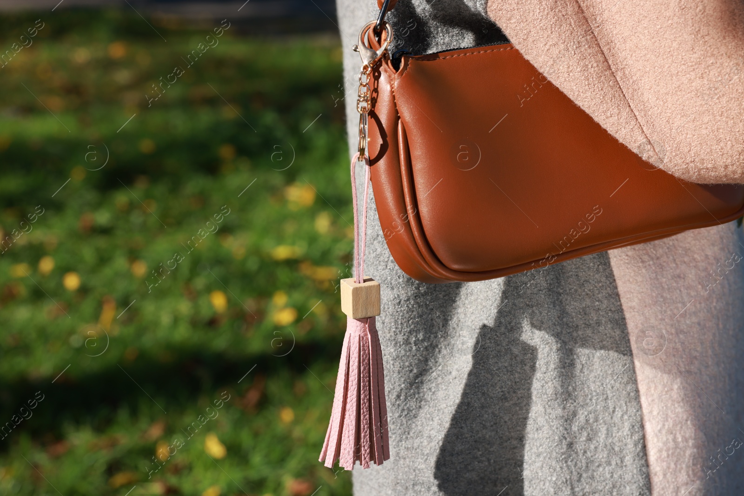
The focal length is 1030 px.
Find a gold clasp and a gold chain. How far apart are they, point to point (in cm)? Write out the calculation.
Gold clasp: at (369, 51), depth ≈ 45.1 cm
Gold chain: at (363, 107), depth ≈ 45.8 cm
Difference in the image plane ≈ 2.4 cm
Depth difference = 45.8 - 45.1 = 0.7 cm
Straight-line distance = √(difference in the image plane² + depth difference²) = √(2.4² + 0.7²) = 2.5 cm
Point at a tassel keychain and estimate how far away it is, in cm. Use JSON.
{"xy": [361, 331], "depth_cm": 48.8}
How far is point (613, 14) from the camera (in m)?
0.44
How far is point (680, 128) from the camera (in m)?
0.45
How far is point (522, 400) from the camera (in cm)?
53.2
